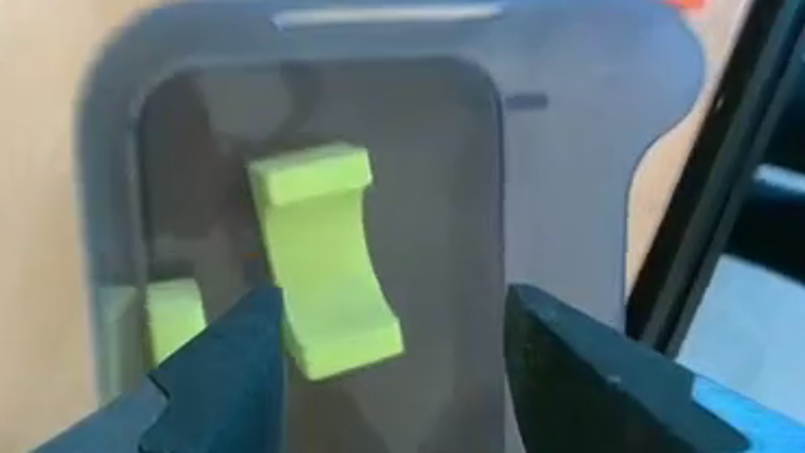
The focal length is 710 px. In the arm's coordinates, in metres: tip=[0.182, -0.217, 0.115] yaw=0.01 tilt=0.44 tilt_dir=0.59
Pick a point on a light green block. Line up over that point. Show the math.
Light green block: at (310, 181)
Where the gripper would land: (212, 222)
Gap right in the picture ≈ 0.020 m
Gap up in the picture ≈ 0.015 m
Picture right, in the arm's axes = (cos(yaw), sin(yaw)) = (cos(0.01), sin(0.01)) = (1.000, 0.010)
Picture up, in the arm's axes = (-sin(yaw), cos(yaw)) = (-0.010, 1.000)
Move = gap right × picture right + gap up × picture up = 0.020 × (1.000, 0.010) + 0.015 × (-0.010, 1.000) = (0.020, 0.015) m
Goal = tip + move = (0.182, -0.217) + (0.020, 0.015) = (0.202, -0.202) m
Distance to move = √(0.020² + 0.015²) = 0.025 m
Lined up before moving (within 0.02 m)? 0.025 ≥ 0.02, so no
